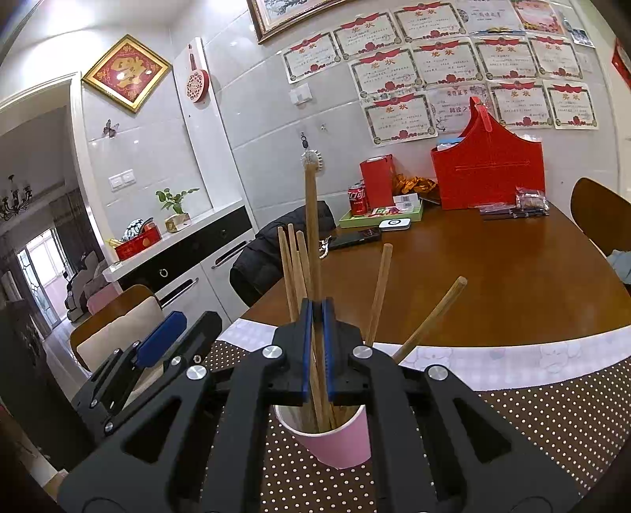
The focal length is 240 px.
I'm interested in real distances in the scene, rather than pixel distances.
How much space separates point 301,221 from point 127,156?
1155 mm

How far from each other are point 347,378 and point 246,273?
0.642 metres

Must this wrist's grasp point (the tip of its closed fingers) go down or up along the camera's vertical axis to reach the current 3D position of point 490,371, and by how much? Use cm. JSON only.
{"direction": "down", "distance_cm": 12.4}

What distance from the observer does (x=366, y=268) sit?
22.35 inches

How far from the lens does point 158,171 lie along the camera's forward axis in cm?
123.9

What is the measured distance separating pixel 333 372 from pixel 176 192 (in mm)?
1614

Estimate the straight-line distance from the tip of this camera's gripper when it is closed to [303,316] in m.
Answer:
0.027

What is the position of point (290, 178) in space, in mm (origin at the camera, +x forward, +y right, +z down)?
(1232, -136, -336)

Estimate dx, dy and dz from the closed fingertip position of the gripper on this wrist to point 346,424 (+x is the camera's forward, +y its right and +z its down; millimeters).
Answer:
(13, 21, 97)

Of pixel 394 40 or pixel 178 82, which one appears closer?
pixel 394 40

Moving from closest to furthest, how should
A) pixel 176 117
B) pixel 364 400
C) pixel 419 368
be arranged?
pixel 364 400 < pixel 419 368 < pixel 176 117

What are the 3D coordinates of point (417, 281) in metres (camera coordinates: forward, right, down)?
(0.455, 0.201, 0.077)

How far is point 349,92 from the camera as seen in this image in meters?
0.889

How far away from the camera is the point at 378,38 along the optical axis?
70.9 centimetres

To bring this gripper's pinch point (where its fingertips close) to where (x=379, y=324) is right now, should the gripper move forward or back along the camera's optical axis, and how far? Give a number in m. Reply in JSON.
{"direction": "forward", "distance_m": 0.250}

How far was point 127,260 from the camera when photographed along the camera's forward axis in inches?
34.31

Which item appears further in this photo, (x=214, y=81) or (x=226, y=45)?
(x=214, y=81)

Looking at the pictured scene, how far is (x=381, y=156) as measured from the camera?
3.059ft

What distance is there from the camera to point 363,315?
412 mm

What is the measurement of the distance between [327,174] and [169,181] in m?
1.006

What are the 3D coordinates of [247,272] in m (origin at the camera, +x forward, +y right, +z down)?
(0.680, -0.198, 0.085)

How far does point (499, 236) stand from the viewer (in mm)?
489

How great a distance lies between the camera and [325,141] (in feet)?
3.446

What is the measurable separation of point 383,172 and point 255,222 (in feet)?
2.968

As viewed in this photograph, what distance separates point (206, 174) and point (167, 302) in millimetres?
904

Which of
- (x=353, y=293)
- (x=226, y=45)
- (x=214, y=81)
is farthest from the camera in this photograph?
(x=214, y=81)

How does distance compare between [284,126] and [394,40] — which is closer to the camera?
[394,40]
